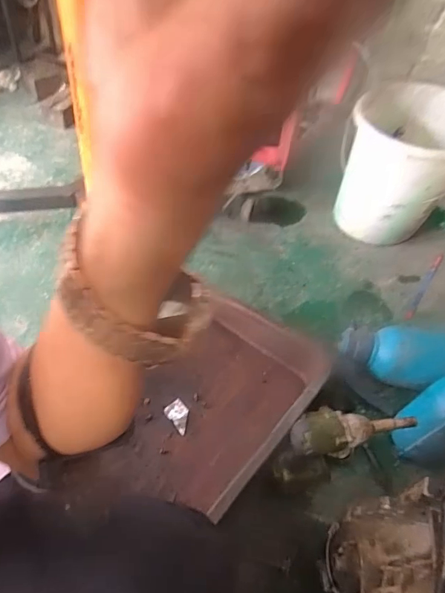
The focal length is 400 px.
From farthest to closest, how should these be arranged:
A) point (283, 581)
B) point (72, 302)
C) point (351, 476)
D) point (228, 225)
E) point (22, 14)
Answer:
1. point (22, 14)
2. point (228, 225)
3. point (351, 476)
4. point (283, 581)
5. point (72, 302)

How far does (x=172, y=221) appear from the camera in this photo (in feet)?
0.41

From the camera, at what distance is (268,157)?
4.448 feet

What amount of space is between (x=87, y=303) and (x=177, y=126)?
0.224 ft

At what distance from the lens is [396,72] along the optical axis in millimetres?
1400

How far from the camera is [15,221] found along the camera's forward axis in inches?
48.25

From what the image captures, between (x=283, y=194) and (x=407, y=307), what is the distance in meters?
0.52

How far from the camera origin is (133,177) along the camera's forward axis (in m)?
0.12

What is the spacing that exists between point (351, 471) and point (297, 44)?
904 mm

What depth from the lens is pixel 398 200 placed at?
1.18 m

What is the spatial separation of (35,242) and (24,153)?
1.621 ft

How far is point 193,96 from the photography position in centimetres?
10.7

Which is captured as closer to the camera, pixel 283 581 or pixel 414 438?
pixel 283 581

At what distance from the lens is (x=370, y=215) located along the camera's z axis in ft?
4.12

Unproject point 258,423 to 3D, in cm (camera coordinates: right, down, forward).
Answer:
(7.5, 28.9, 86.6)

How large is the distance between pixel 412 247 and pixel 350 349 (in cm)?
50.9

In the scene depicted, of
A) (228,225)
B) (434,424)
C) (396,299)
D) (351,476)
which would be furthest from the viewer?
(228,225)

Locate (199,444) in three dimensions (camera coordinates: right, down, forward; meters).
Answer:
(-0.052, 0.328, 0.824)

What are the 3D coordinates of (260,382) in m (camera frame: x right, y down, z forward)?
(0.081, 0.209, 0.924)

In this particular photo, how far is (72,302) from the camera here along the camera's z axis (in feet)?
0.49

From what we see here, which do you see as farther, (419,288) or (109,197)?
(419,288)

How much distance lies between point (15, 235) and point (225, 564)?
1093 millimetres
